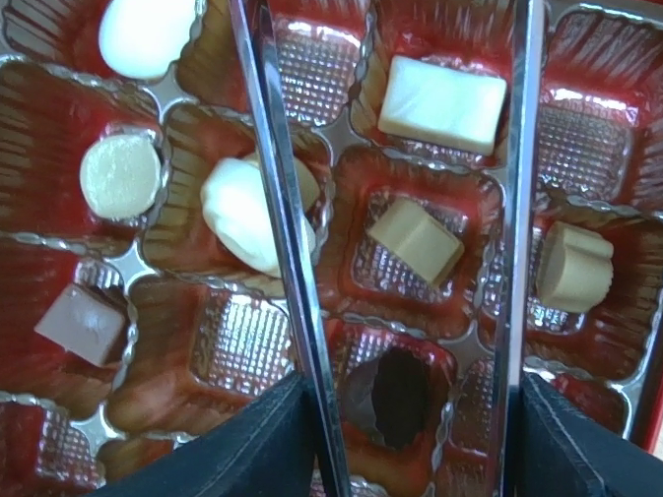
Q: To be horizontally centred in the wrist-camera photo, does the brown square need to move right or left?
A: right
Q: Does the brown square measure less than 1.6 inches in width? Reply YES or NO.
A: YES
